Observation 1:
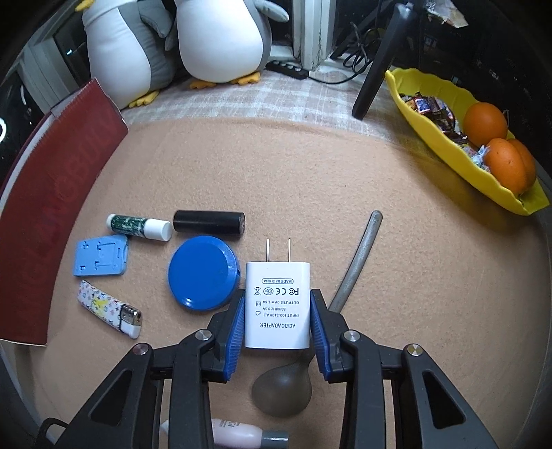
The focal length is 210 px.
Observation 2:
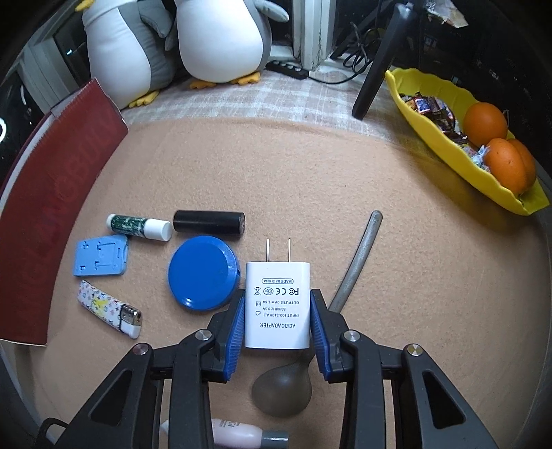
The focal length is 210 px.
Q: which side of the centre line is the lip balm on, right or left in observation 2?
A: left
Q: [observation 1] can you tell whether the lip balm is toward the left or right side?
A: left
